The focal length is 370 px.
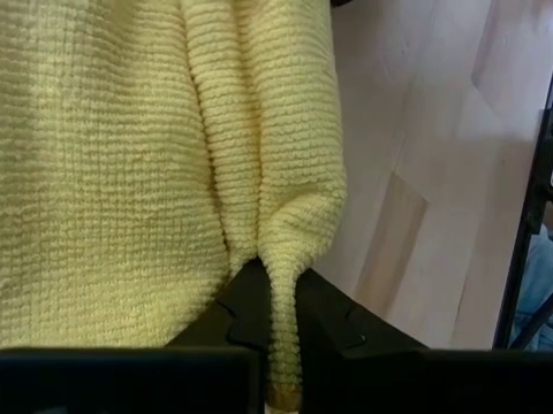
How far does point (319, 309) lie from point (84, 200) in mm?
60

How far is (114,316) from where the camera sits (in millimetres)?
89

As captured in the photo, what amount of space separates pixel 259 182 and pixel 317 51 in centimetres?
3.9

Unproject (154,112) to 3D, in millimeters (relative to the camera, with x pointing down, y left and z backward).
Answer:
(-25, 32, -95)

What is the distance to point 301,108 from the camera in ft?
0.327

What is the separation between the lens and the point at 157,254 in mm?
97

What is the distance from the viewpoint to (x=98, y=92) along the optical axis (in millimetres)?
87

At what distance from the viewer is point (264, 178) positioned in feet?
0.343

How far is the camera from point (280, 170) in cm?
10.2

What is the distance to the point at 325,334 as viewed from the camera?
65mm

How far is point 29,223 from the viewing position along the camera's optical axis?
0.266ft

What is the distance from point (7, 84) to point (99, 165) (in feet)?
0.084

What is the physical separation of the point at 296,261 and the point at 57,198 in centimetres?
6.0

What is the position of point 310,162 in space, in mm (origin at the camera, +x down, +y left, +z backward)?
(-12, -9, -101)

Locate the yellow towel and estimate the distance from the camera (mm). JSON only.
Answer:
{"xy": [280, 301], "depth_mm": 86}
